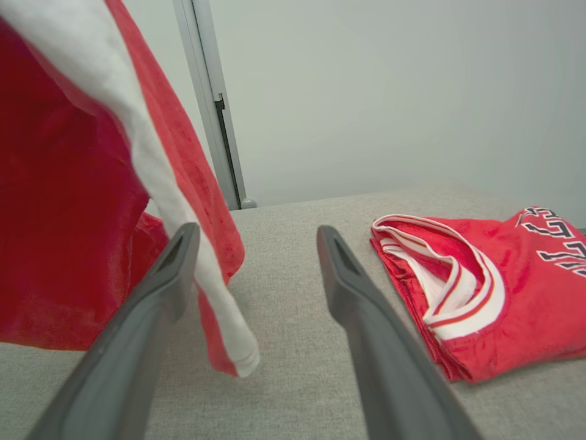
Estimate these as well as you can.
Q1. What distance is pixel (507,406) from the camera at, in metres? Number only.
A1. 0.19

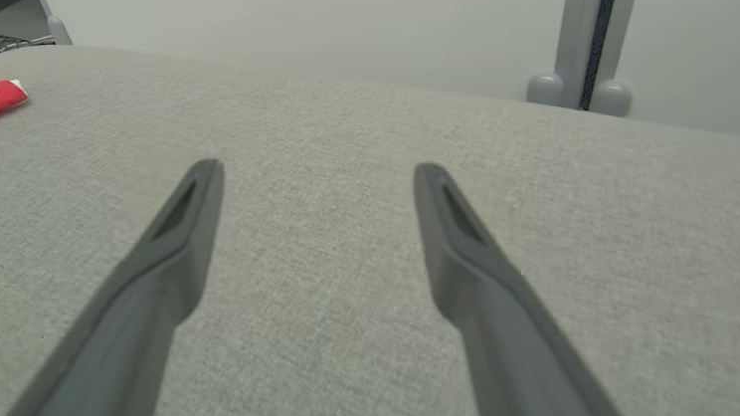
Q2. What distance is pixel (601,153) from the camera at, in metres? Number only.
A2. 0.28

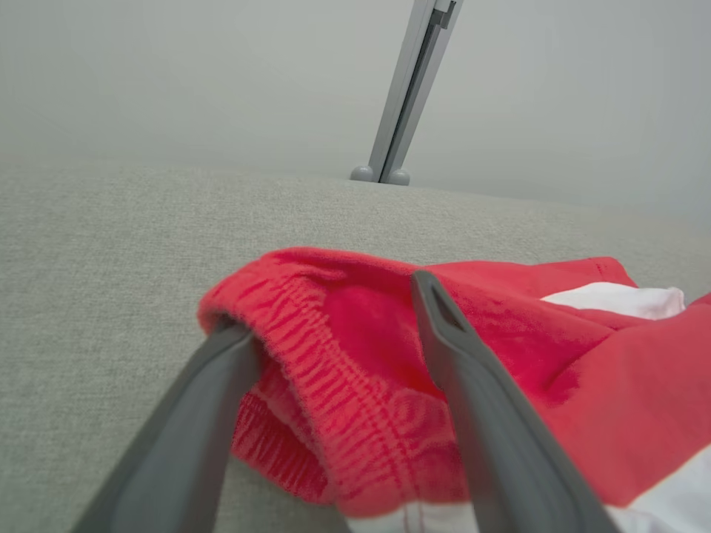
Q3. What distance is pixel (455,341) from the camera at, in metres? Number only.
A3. 0.08

